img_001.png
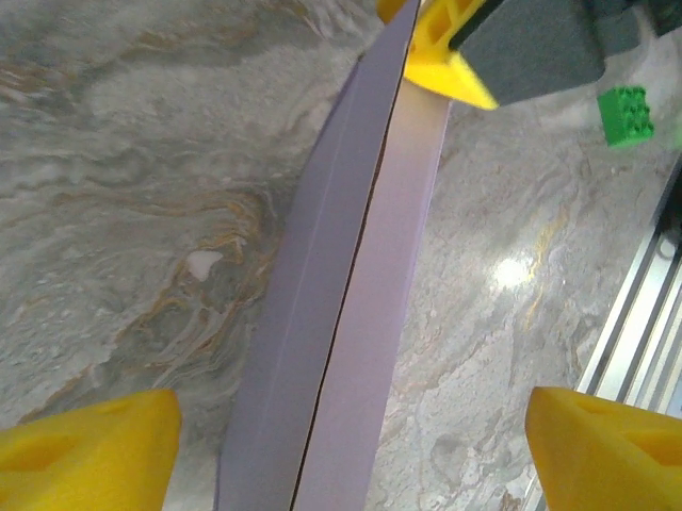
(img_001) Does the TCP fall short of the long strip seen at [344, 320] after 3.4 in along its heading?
No
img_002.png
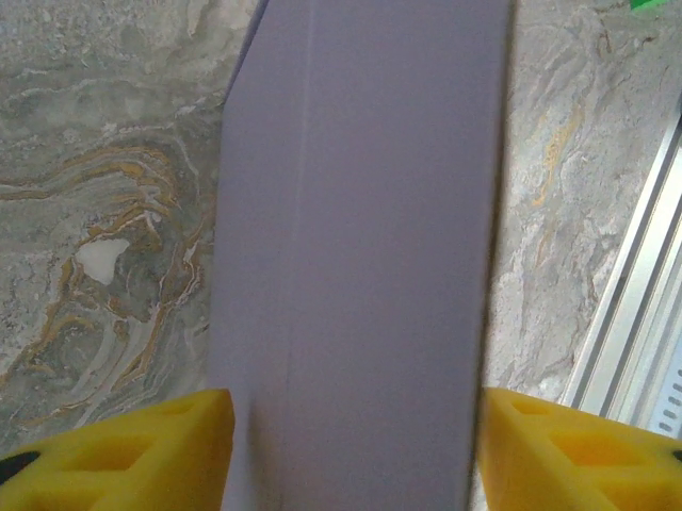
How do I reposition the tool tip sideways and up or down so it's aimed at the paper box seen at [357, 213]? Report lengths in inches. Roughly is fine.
You'd go 0 in right and 2 in up.
